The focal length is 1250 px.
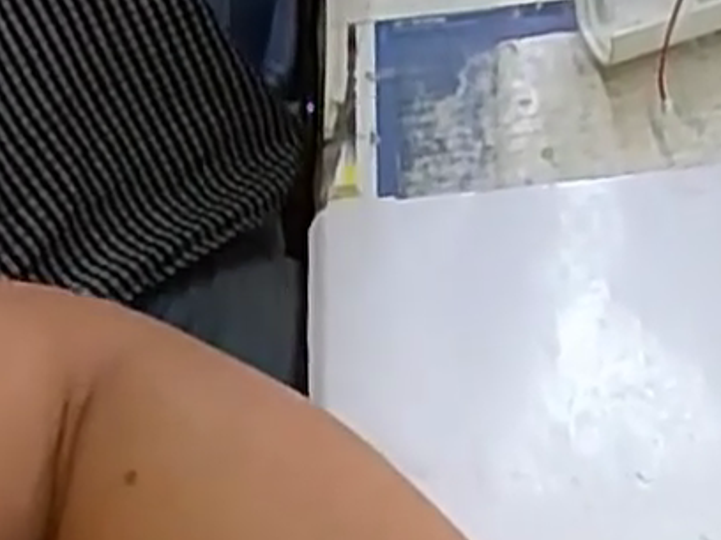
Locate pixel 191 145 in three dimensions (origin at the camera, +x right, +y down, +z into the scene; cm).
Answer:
(-8.1, -6.2, 63.6)

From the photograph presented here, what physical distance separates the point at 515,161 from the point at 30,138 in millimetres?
256

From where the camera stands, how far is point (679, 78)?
0.46m

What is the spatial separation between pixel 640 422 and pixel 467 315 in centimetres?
6.5

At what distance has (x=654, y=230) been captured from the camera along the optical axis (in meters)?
0.40

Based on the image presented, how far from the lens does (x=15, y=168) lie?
59.5 cm

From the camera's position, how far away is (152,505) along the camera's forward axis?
0.28 meters

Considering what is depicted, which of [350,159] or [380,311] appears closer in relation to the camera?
[380,311]

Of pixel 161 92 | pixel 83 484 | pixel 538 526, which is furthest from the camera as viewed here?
pixel 161 92

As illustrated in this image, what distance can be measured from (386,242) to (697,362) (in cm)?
11.2

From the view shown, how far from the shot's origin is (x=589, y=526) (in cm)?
33.9

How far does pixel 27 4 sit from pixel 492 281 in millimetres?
273

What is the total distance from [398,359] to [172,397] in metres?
0.10

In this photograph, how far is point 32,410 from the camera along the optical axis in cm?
28.5

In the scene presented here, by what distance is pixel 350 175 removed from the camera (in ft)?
1.45

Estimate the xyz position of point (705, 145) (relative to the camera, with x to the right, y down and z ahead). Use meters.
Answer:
(0.122, -0.044, 0.432)

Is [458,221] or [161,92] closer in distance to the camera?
[458,221]

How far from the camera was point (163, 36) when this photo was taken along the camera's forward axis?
1.977ft

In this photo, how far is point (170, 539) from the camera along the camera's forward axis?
0.902 feet

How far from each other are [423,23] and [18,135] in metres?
0.20

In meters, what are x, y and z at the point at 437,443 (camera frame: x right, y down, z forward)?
(0.022, 0.050, 0.364)

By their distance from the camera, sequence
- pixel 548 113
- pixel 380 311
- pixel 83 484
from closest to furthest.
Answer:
1. pixel 83 484
2. pixel 380 311
3. pixel 548 113

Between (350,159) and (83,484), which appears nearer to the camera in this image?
(83,484)
